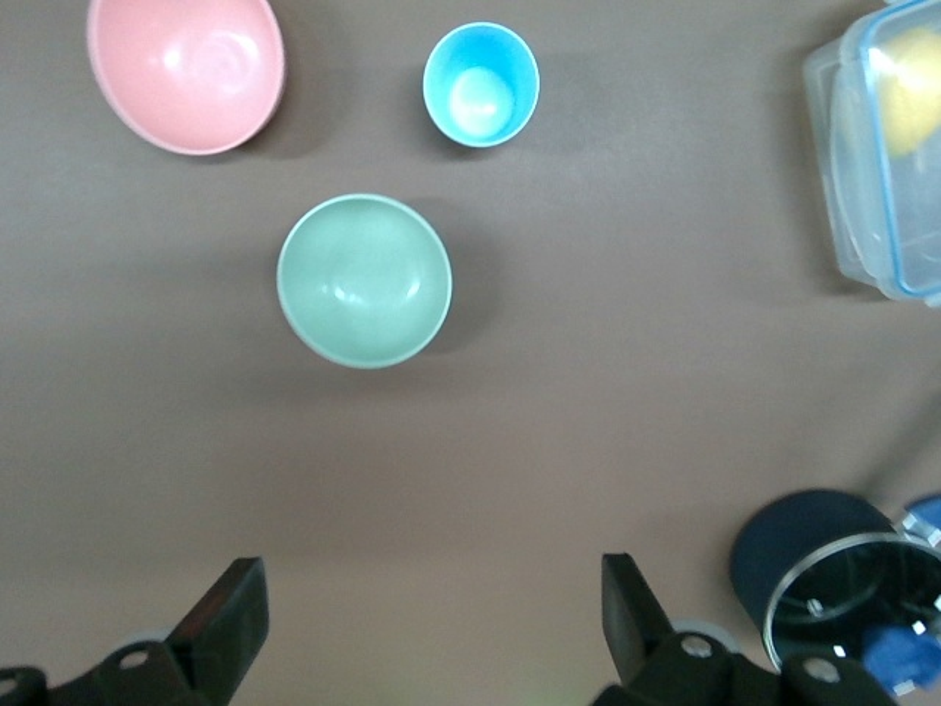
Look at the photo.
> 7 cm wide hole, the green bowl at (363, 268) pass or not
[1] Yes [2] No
[2]
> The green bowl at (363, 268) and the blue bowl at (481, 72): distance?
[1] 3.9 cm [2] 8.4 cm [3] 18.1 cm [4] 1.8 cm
[3]
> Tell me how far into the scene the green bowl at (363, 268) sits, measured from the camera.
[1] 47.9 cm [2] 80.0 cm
[1]
